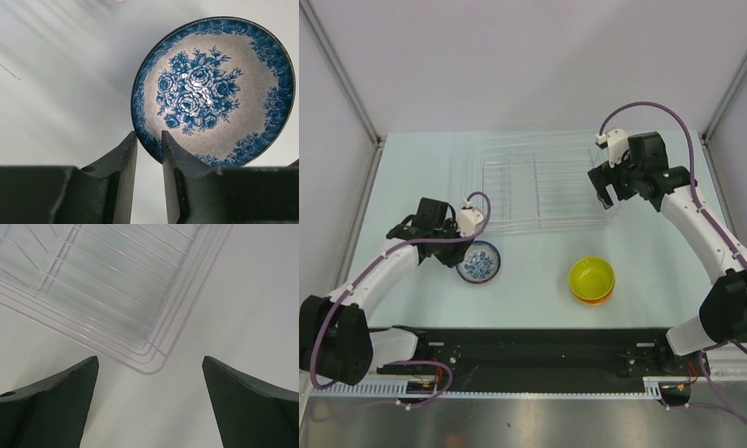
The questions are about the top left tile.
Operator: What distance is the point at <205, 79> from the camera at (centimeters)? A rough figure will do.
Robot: 15
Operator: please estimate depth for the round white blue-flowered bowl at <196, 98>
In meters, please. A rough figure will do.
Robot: 0.16
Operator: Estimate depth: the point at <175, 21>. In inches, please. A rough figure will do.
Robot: 7
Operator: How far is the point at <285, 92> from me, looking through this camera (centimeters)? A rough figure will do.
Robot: 13
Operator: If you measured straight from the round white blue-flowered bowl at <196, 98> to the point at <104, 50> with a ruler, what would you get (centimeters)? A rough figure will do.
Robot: 11
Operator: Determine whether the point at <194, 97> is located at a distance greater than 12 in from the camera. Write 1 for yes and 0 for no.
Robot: 0
